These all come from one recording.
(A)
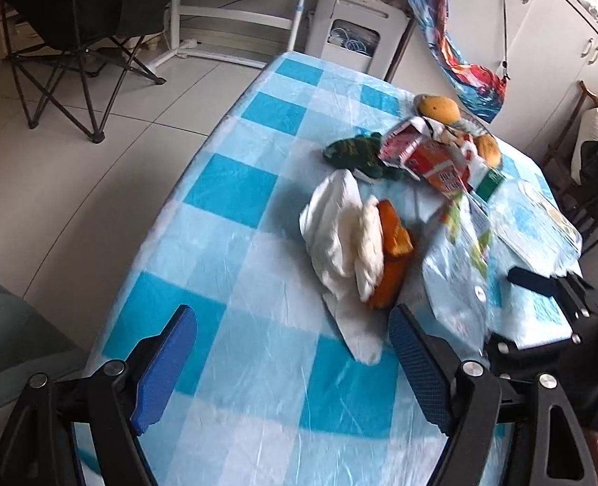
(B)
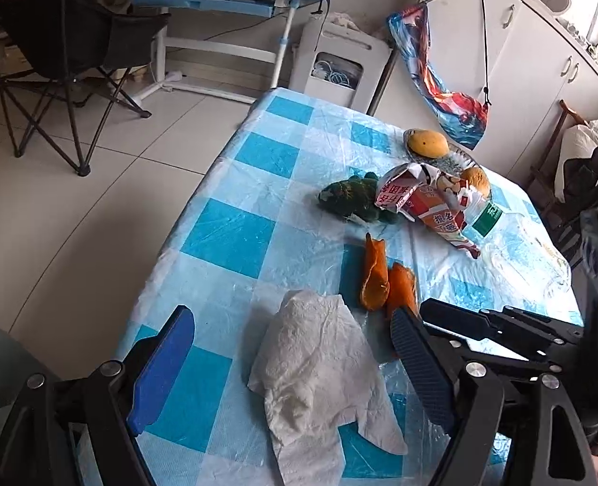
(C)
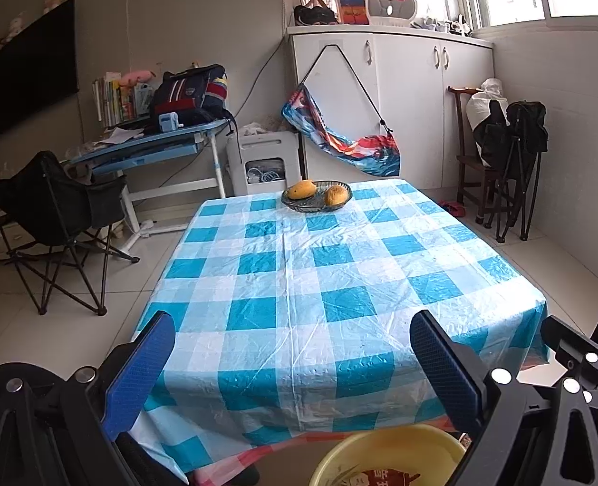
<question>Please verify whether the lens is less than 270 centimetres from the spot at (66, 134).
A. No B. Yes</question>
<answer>B. Yes</answer>
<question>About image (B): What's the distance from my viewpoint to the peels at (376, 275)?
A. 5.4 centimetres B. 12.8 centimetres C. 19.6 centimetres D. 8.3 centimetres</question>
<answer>C. 19.6 centimetres</answer>
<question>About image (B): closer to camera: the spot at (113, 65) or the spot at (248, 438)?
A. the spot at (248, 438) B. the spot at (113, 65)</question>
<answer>A. the spot at (248, 438)</answer>
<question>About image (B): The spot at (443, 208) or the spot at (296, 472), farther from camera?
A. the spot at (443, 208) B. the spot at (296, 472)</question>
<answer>A. the spot at (443, 208)</answer>
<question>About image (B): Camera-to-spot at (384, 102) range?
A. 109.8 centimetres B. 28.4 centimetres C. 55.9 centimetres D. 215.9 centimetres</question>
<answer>A. 109.8 centimetres</answer>
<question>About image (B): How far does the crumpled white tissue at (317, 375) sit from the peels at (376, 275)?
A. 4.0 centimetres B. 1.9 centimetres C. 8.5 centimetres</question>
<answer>C. 8.5 centimetres</answer>
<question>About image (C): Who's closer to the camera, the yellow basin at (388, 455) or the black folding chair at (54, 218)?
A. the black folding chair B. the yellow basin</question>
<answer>B. the yellow basin</answer>
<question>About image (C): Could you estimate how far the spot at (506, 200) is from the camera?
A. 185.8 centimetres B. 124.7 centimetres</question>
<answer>B. 124.7 centimetres</answer>
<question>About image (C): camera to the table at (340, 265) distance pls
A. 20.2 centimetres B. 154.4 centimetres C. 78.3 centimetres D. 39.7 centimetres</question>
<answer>D. 39.7 centimetres</answer>
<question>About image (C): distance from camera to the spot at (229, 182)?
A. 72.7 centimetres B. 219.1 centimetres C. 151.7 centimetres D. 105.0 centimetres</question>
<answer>C. 151.7 centimetres</answer>
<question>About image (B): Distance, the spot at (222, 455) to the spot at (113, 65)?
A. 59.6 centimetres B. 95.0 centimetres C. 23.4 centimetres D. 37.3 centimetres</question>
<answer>B. 95.0 centimetres</answer>
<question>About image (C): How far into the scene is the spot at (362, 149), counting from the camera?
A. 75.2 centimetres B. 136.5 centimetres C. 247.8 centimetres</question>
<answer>B. 136.5 centimetres</answer>
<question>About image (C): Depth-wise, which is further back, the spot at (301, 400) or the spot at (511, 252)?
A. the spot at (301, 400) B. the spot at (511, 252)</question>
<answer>B. the spot at (511, 252)</answer>
